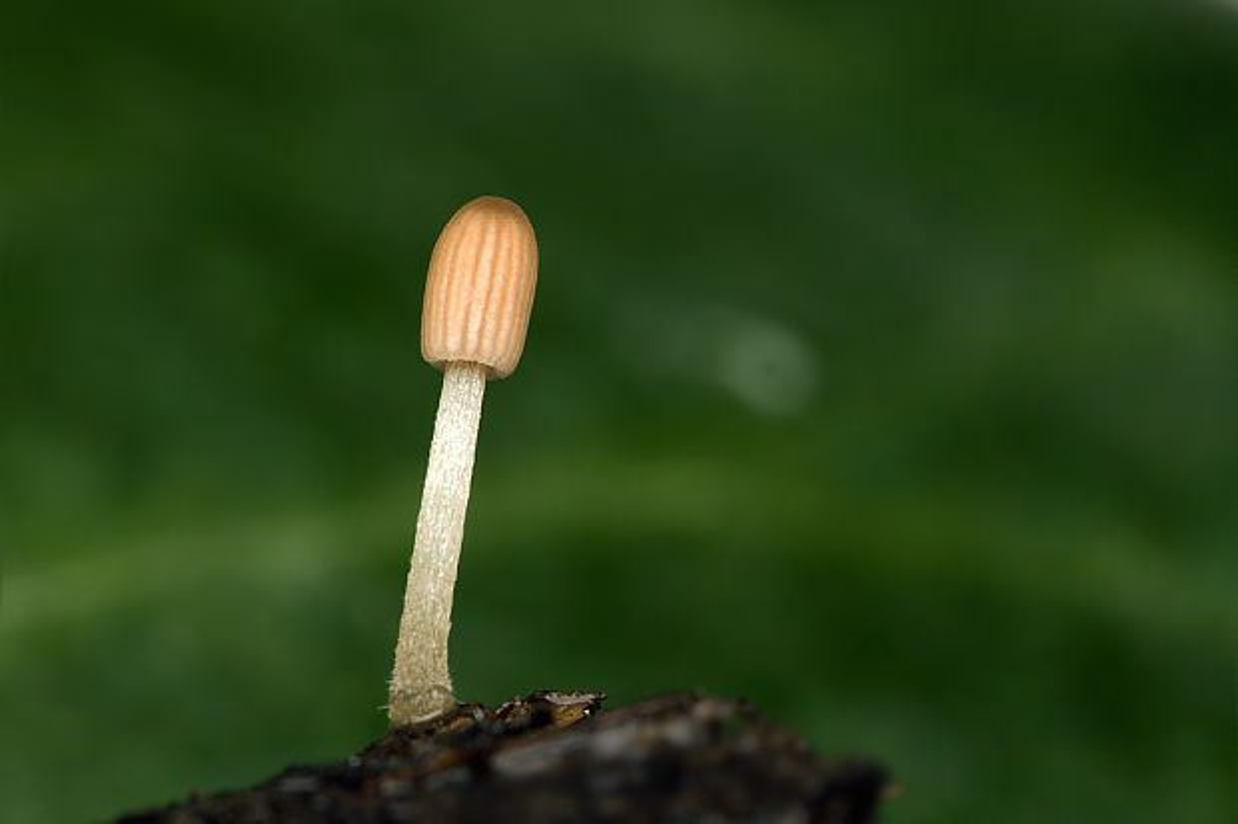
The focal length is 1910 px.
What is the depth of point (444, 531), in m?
0.080
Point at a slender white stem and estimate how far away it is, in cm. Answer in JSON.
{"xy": [436, 551], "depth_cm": 8.0}
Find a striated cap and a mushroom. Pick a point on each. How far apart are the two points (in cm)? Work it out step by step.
Striated cap: pixel (480, 288), depth ≈ 7.8 cm
Mushroom: pixel (464, 358), depth ≈ 7.9 cm
Gap across the image ≈ 0.3 cm
Depth gap = 7.9 − 7.8 = 0.1 cm
Total distance = √(gap across the image² + depth gap²) = √(0.3² + 0.1²) = 0.3 cm
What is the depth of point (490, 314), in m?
0.078
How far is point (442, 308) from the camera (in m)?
0.079
